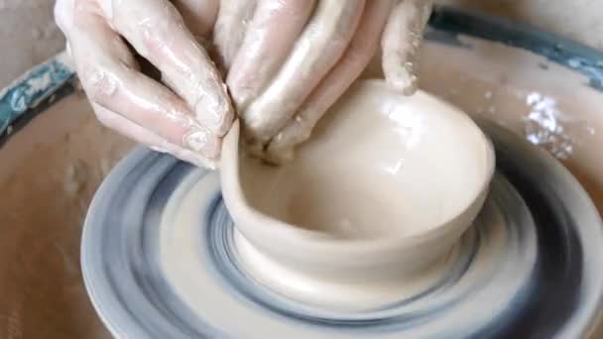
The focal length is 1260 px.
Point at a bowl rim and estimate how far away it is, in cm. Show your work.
Location: (345, 244)
Opposite edges: (230, 210), (488, 190)
Size in the image = sqrt((488 - 230)^2 + (210 - 190)^2) = 259 px
Actual size: about 11.1 cm
Depth = focal length * actual size / size in the image = 1260 * 11.1 / 259 = 54.0 cm
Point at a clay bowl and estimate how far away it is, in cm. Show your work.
Location: (359, 197)
Opposite edges: (240, 251), (488, 140)
Size in the image = sqrt((488 - 240)^2 + (251 - 140)^2) = 272 px
Actual size: about 13.5 cm
Depth = focal length * actual size / size in the image = 1260 * 13.5 / 272 = 62.5 cm
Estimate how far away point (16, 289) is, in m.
0.643
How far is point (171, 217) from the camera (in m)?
0.622
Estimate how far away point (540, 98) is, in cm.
76.2
